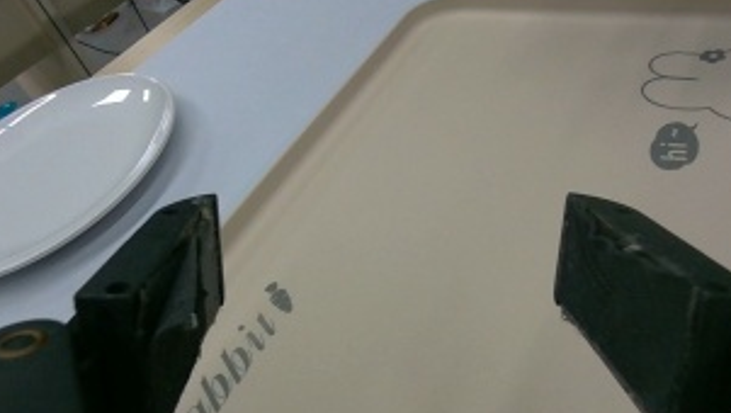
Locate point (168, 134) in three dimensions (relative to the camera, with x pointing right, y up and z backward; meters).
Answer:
(-0.129, 0.047, -0.340)

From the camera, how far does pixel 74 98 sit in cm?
40.4

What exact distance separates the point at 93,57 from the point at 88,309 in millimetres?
1751

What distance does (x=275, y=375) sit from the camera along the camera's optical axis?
0.685 feet

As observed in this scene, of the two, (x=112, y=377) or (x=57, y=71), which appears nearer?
(x=112, y=377)

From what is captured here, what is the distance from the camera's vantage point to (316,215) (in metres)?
0.27

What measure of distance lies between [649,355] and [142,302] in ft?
0.23

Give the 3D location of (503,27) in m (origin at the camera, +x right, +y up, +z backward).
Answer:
(0.090, 0.116, -0.342)

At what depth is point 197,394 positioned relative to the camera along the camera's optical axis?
0.691ft

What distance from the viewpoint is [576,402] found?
17.6cm

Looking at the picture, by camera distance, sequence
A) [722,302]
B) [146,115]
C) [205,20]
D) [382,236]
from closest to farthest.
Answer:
[722,302] → [382,236] → [146,115] → [205,20]

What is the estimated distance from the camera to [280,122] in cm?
33.4

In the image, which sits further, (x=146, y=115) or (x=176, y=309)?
(x=146, y=115)

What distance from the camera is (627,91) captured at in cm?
27.5

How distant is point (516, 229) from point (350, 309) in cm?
7.9

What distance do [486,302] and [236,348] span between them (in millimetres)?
105

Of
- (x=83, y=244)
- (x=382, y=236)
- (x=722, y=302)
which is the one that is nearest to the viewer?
(x=722, y=302)

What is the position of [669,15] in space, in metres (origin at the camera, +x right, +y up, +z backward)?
(0.177, 0.111, -0.308)

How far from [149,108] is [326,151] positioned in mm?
164

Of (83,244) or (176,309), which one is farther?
(83,244)

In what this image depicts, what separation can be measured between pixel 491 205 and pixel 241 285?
0.398 ft

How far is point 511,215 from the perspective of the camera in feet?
0.78

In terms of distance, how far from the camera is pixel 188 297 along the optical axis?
3.17 inches
